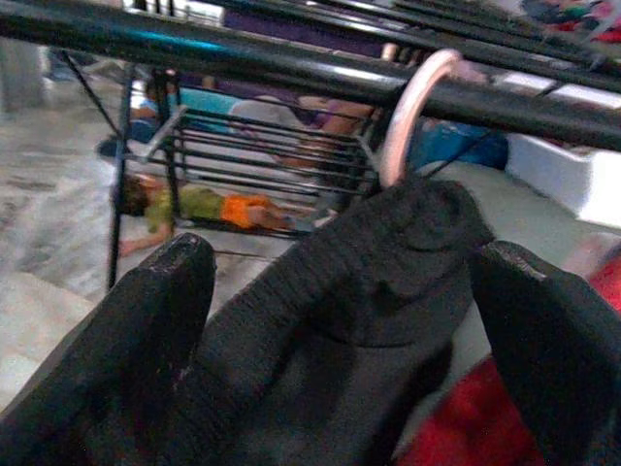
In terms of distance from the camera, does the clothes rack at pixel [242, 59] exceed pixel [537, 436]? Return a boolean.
true
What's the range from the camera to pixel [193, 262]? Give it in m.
0.087 metres
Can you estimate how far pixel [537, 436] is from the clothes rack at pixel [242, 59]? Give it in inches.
5.9 inches
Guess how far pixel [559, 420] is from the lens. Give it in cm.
7.0 centimetres
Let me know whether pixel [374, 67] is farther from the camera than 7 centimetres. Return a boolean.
true
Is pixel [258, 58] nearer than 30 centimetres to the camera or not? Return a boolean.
true
